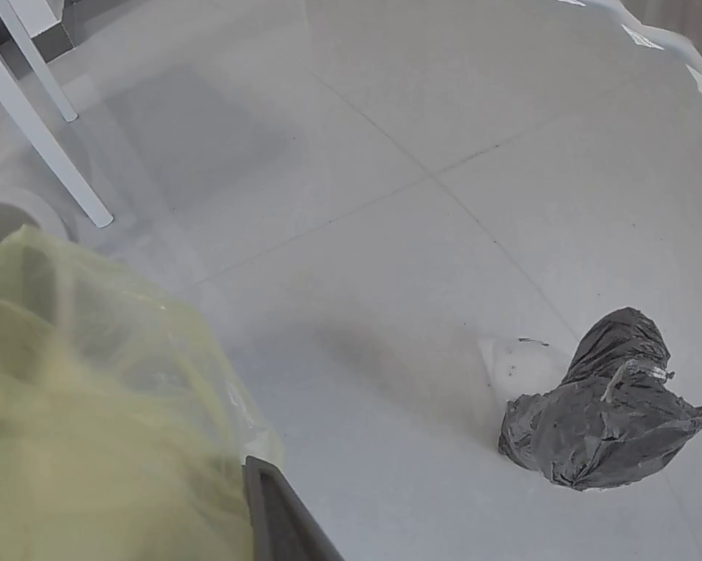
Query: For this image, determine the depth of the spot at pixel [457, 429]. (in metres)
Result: 0.315 m
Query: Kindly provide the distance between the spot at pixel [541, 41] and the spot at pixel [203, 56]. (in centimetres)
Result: 67.5 cm
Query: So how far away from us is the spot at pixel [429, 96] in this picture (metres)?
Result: 0.550 m
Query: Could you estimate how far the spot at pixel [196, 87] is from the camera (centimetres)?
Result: 60.8 cm
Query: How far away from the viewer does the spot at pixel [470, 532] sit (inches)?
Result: 10.7 in
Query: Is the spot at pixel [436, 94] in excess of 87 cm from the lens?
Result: No
